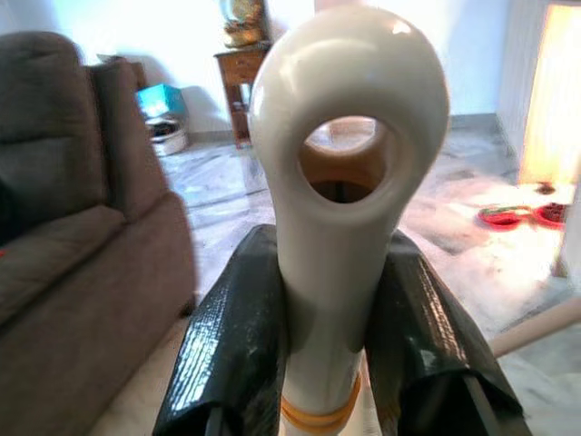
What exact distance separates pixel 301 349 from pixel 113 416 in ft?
3.556

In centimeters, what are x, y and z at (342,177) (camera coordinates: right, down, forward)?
(0.9, -0.7, 6.9)

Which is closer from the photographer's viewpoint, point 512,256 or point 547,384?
point 547,384

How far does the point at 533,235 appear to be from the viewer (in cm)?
128.4

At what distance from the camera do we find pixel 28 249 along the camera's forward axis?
732 mm

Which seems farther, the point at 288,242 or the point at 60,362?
the point at 60,362

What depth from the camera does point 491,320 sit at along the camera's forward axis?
1005 millimetres

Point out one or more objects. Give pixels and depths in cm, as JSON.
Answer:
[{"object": "broom handle", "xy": [339, 227], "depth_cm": 6.1}]

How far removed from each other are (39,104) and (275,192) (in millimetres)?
902

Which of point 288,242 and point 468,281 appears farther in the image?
point 468,281

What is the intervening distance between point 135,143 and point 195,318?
3.054 feet

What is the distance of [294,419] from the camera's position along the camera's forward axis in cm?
10.0

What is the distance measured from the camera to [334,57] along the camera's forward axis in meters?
0.069

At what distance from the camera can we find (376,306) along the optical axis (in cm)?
7.6

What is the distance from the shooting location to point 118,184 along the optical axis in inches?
34.33

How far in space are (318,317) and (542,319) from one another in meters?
0.296

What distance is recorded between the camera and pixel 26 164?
2.544ft

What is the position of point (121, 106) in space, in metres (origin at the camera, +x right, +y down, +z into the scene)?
(-0.407, -0.260, 0.868)
